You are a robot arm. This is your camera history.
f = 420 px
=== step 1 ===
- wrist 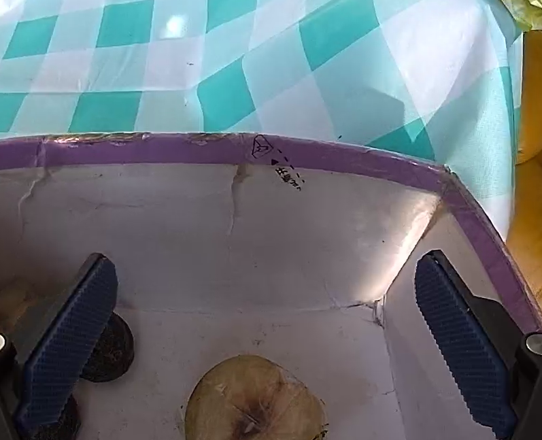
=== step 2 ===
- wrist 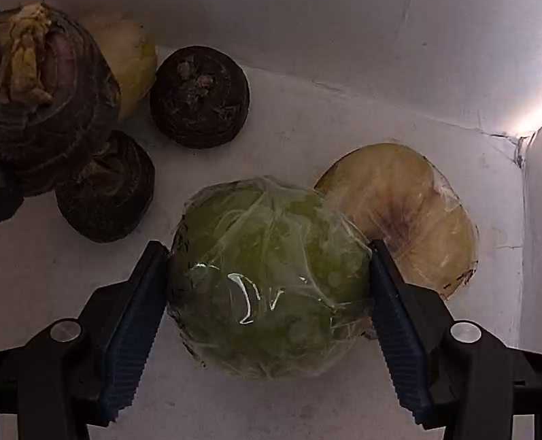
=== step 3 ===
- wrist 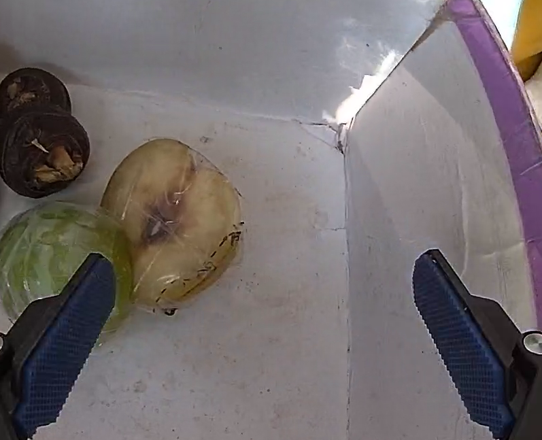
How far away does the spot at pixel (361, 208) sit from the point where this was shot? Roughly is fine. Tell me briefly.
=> It's about 0.19 m away.
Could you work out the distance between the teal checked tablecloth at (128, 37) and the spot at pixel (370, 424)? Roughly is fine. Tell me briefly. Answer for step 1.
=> That's roughly 0.38 m.
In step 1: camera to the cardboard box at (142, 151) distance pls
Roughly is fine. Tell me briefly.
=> 0.15 m, roughly.
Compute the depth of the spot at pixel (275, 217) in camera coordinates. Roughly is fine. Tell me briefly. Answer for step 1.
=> About 0.18 m.
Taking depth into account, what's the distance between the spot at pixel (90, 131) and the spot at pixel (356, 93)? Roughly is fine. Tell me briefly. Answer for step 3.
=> Just about 0.13 m.
